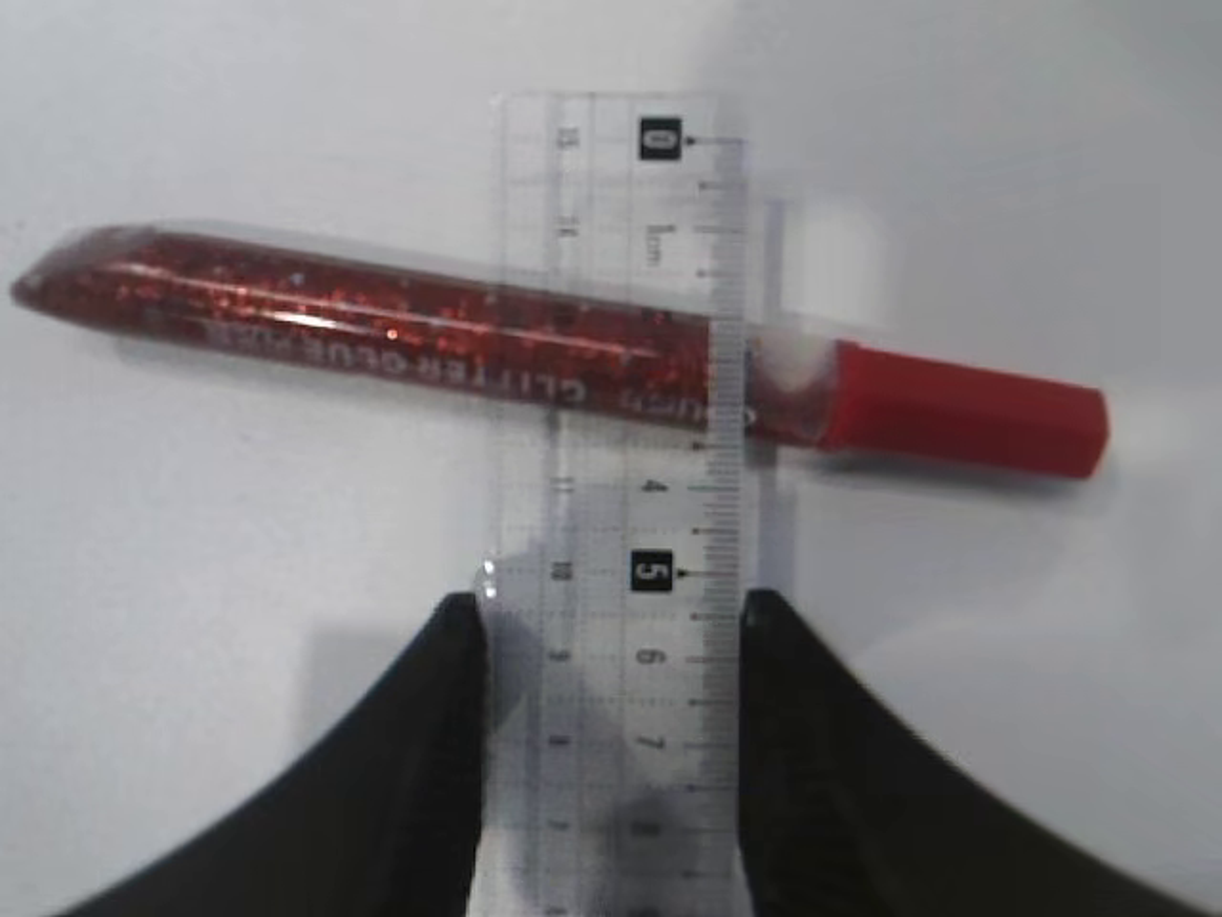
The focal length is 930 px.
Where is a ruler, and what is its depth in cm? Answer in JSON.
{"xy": [613, 581], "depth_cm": 11.2}
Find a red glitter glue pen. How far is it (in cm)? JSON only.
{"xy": [188, 287], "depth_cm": 11.1}
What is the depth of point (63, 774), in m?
0.126
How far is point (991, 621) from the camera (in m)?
0.123
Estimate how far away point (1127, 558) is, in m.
0.122
